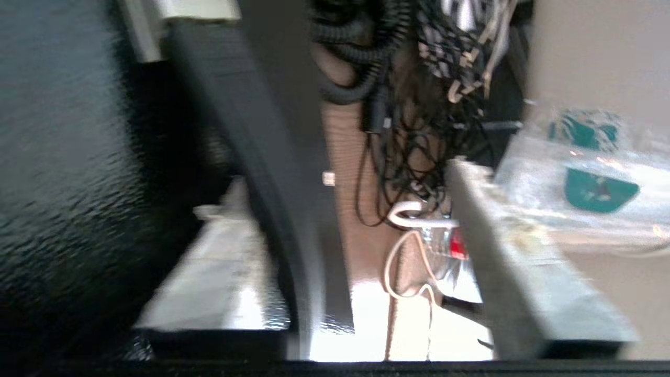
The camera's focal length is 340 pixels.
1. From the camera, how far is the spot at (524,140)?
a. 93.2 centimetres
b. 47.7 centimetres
b. 47.7 centimetres
